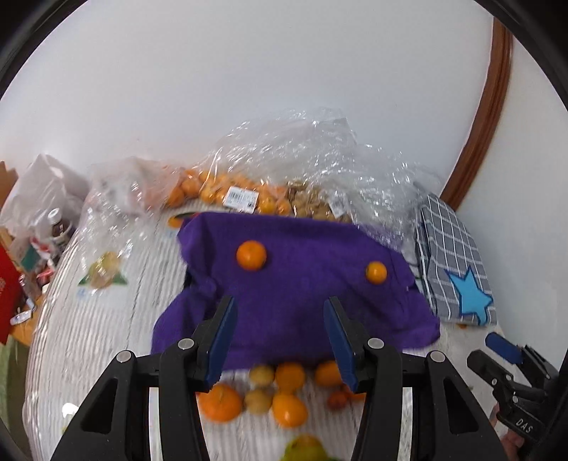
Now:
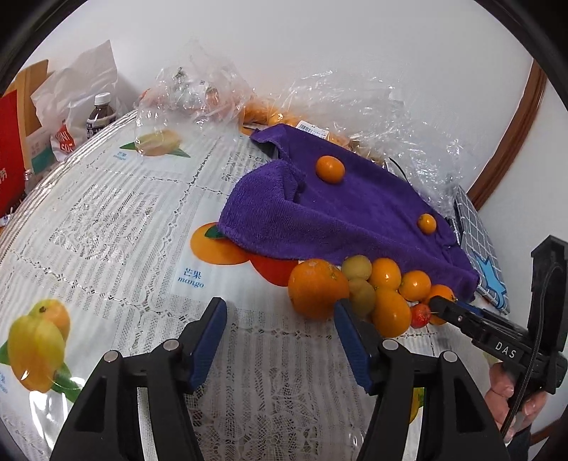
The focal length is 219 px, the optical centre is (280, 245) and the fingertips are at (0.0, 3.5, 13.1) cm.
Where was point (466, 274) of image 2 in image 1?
[422, 327]
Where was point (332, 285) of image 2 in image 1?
[219, 408]
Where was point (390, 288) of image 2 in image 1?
[287, 393]
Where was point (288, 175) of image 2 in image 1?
[195, 303]
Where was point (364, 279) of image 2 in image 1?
[260, 389]
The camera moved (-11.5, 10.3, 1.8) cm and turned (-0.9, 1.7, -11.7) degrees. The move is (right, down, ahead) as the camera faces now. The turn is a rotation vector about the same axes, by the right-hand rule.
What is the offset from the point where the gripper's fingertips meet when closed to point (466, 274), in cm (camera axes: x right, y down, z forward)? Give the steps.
Same point in image 1: (422, 327)
Lens distortion: too large to triangulate
Depth ≈ 21.5 cm
Right of the camera ≈ 25.4 cm
Down from the camera ≈ 3.9 cm
Offset = (right, down, depth) - fingertips = (25.4, 3.9, 21.5) - (0.0, 3.5, 13.1) = (25.4, 0.4, 8.4) cm
Would closing now pinch that exact spot? no
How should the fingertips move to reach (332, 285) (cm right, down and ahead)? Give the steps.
Same point in image 1: (219, 408)
Lens distortion: too large to triangulate
Depth ≈ 12.8 cm
Right of the camera = (x - centre x) * depth / focal length = (332 - 280) * 12.8 / 219 = 3.0 cm
Down from the camera = (y - centre y) * depth / focal length = (285 - 245) * 12.8 / 219 = 2.3 cm
Offset = (right, down, depth) - fingertips = (3.0, 2.3, 12.8) - (0.0, 3.5, 13.1) = (3.0, -1.2, -0.3) cm
Would closing now pinch that exact spot? maybe
